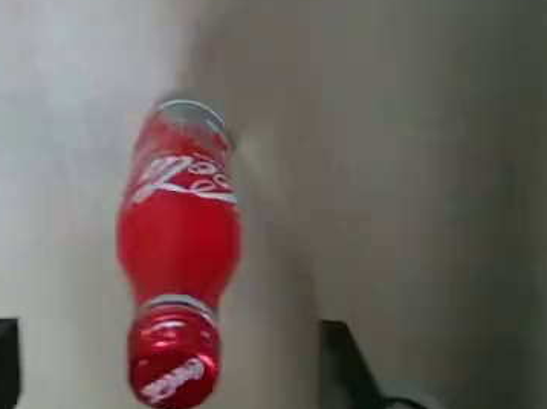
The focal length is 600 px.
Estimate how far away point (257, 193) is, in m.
0.355
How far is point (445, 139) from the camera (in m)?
0.342
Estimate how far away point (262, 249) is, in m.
0.370
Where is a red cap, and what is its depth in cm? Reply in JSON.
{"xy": [174, 357], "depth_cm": 17.4}
